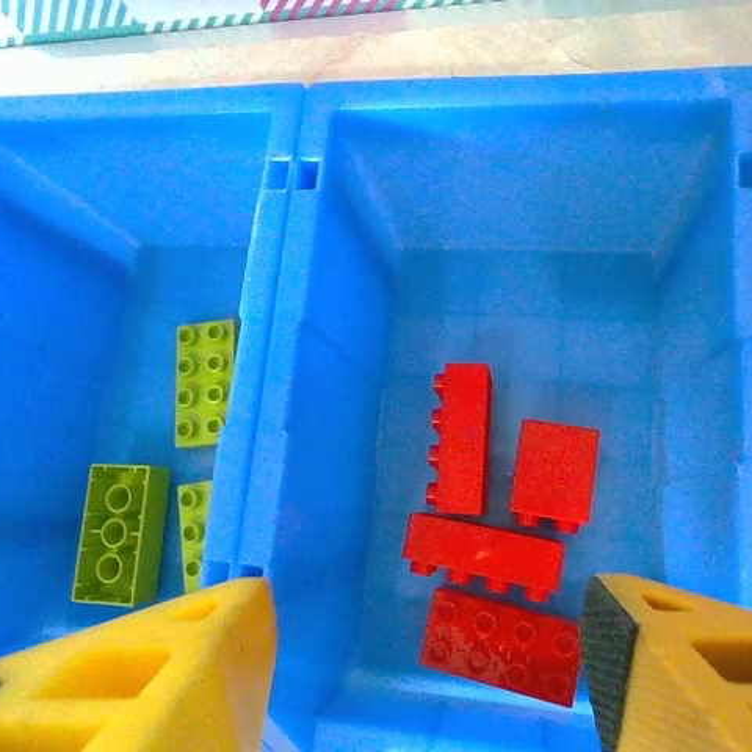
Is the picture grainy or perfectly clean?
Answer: Somewhat grainy
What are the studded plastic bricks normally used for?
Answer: Building toy structures
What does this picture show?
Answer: A yellow gripper is held over two blue plastic bins, one with green toy bricks and the other with red ones.
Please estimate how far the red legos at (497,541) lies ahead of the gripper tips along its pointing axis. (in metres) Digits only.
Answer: 0.124
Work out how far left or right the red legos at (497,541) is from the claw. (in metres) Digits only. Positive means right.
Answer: 0.029
